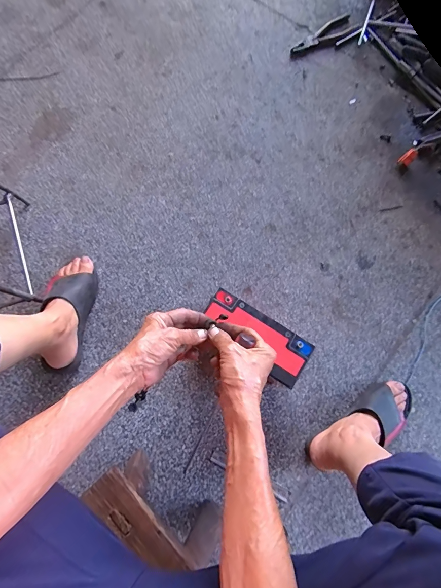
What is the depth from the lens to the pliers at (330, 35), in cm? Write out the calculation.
Edges: (292, 56), (357, 24)
Actual span across the line of sight ≈ 18.9 cm
Span in the image = √((357 − 292)² + (56 − 24)²) = 72 px
Focal length ≈ 330 px
Distance from the camera = focal length × actual span ÷ span in the image = 330 × 18.9 ÷ 72 = 86.6 cm
